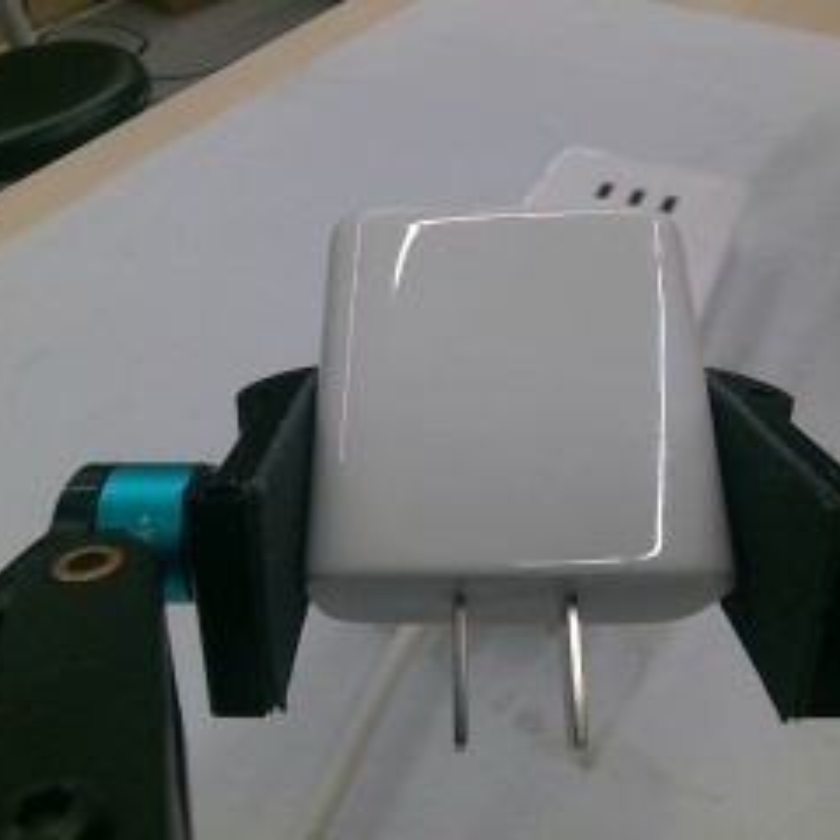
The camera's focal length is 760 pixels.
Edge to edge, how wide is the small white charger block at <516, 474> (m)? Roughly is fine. 0.05 m
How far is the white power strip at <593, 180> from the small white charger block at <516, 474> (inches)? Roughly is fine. 11 in
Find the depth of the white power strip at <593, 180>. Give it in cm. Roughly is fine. 34 cm
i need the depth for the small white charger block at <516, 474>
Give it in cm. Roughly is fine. 9 cm
